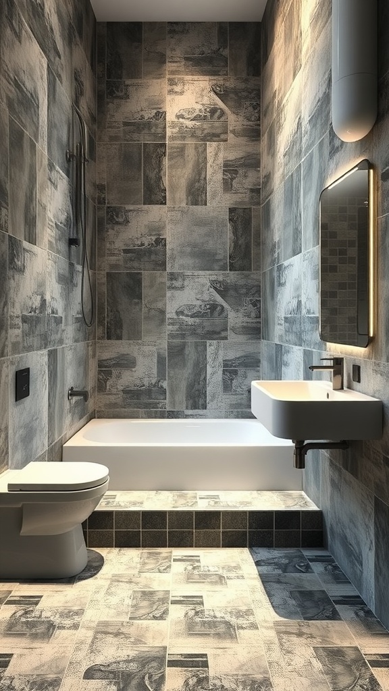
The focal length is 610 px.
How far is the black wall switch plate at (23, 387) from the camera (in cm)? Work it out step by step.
Edge pixels: (22, 368), (22, 399)
True span ≈ 14.0 cm
Span in the image = 399 − 368 = 31 px
Depth = focal length × true span / span in the image = 610 × 14.0 / 31 = 275.5 cm
